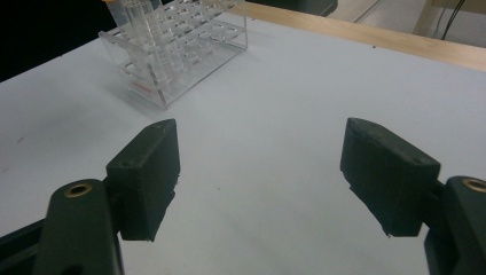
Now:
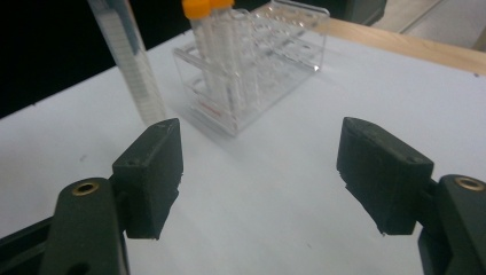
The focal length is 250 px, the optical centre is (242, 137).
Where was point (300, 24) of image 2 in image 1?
[219, 7]
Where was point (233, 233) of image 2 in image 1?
hidden
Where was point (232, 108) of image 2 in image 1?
[156, 82]
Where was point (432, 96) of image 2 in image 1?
[337, 66]
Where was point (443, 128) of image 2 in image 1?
[340, 90]
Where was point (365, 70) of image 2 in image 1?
[286, 48]
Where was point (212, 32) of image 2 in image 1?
[129, 14]
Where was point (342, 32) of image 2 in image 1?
[275, 17]
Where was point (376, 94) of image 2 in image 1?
[292, 67]
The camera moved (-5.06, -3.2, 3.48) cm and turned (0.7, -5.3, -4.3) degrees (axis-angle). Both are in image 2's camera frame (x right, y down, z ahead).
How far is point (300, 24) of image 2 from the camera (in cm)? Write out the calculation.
In image 1: (219, 7)
Lens distortion: small
Corrected for the turn = (219, 7) rotated by (-0.7, 5.3, 4.3) degrees = (252, 11)
Disparity in x = 252 − 300 = -48 px
Pixels from centre = 252 − 242 = 10 px
Depth = (focal length × move right − pixels from centre × move ahead) ÷ disparity = (250 × (-5.06) − 10 × 3.48) ÷ (-48) = (-1265 − 34.8) ÷ (-48) = -1299.8 ÷ (-48) = 27.1 cm
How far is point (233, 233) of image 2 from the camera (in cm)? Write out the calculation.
In image 1: hidden, so can't triangulate
Depth ≈ 18.8 cm
